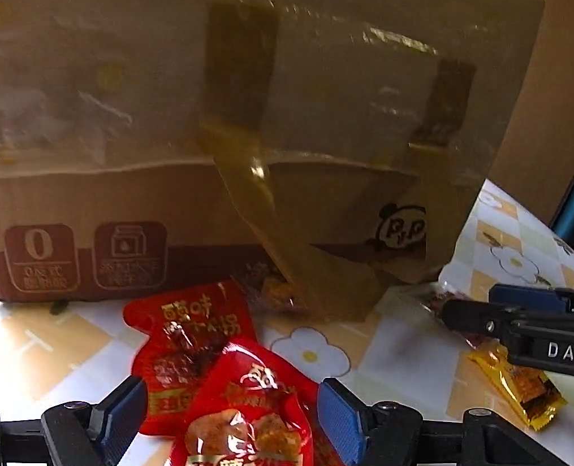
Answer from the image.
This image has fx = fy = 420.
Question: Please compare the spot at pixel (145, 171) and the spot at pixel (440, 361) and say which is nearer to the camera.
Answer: The spot at pixel (145, 171)

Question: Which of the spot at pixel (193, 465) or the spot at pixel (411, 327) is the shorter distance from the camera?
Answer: The spot at pixel (193, 465)

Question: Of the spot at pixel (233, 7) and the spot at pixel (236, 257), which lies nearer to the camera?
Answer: The spot at pixel (233, 7)

